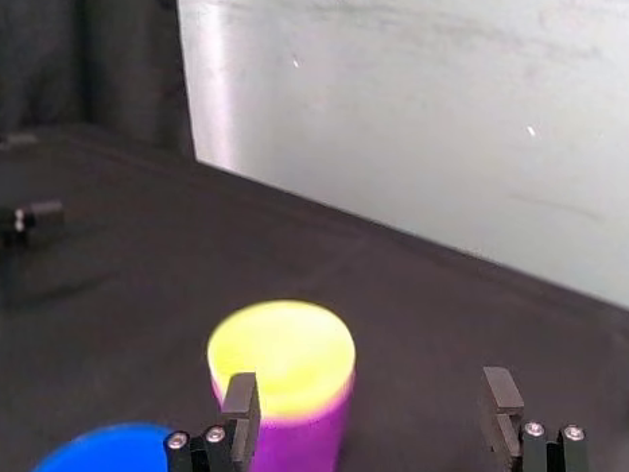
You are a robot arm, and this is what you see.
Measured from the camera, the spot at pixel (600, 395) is 32 cm away.
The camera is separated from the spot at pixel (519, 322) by 39 cm.
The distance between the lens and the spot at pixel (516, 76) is 66 cm.
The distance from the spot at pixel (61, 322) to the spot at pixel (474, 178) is 56 cm.
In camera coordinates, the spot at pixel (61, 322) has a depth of 40 cm.
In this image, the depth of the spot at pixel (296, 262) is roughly 47 cm.
